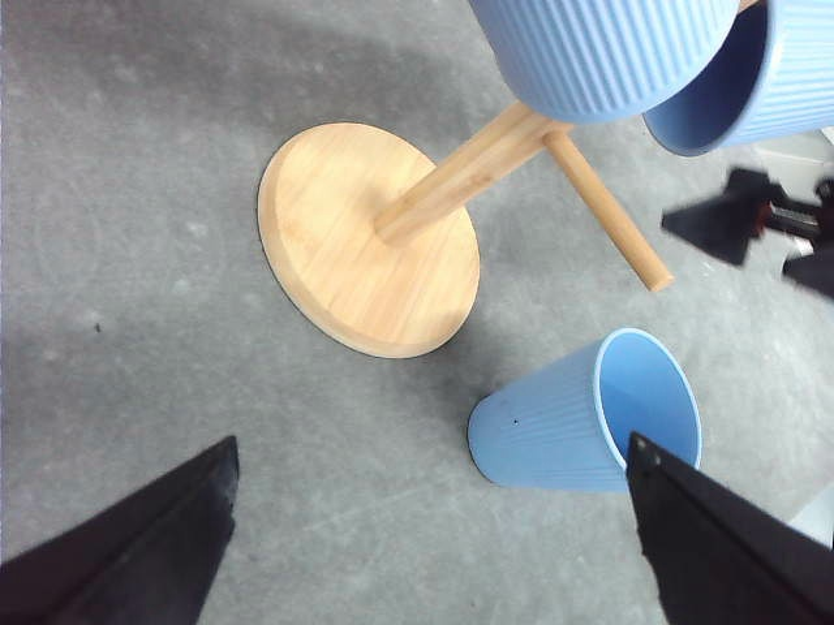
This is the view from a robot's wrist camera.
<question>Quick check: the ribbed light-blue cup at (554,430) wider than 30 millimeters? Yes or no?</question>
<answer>Yes</answer>
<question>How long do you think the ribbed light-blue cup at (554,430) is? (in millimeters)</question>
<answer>Around 127 millimeters</answer>
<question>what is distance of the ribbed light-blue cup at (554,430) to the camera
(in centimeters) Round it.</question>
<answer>Around 29 centimeters</answer>
